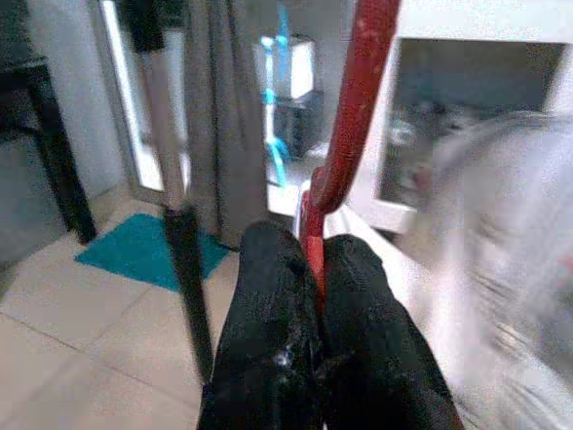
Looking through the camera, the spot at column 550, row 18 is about 53.7 cm away.
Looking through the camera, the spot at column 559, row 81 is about 57.4 cm away.
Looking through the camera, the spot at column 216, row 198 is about 116.0 cm away.
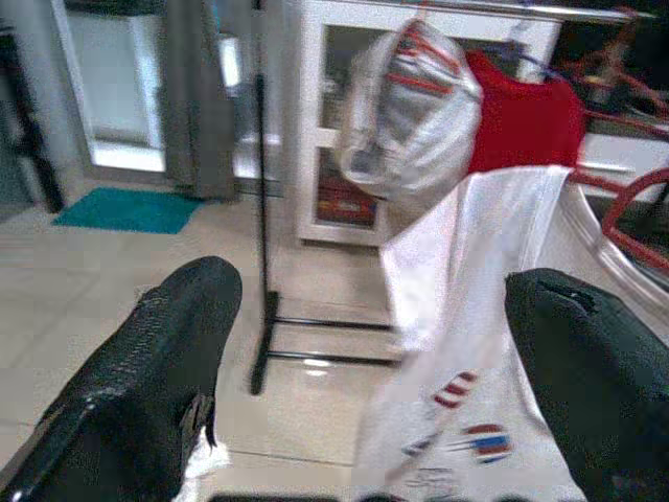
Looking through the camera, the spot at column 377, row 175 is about 77.5 cm away.
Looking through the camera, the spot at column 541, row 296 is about 8.6 cm away.
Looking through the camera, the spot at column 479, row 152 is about 86.4 cm away.
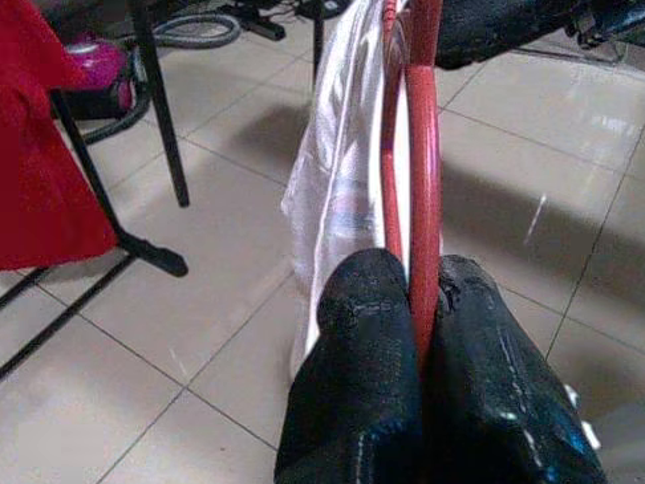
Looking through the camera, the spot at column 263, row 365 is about 101.2 cm away.
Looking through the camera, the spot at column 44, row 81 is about 75.2 cm away.
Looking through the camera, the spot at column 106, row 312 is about 108.3 cm away.
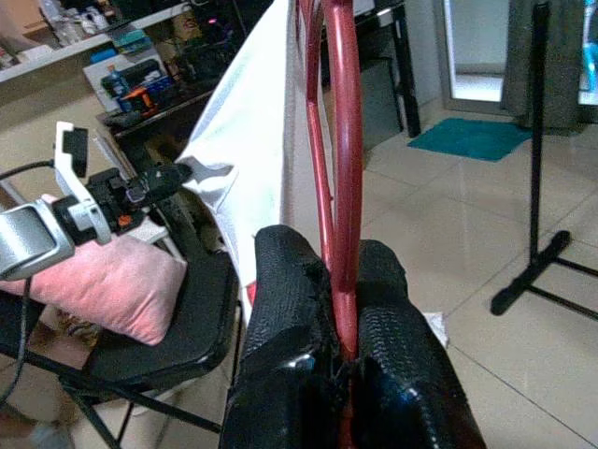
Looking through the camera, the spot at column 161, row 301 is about 89.0 cm away.
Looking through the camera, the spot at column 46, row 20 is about 164.9 cm away.
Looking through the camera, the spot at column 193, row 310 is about 89.8 cm away.
